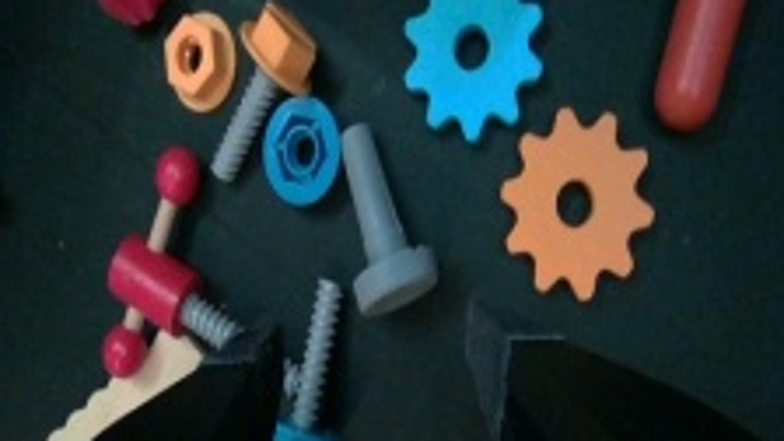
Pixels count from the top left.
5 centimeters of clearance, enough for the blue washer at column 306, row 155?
yes
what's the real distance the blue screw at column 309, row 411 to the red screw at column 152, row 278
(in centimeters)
approximately 8.3 centimeters
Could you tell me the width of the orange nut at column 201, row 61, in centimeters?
approximately 3.1 centimeters
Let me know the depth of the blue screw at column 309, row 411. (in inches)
approximately 8.8 inches
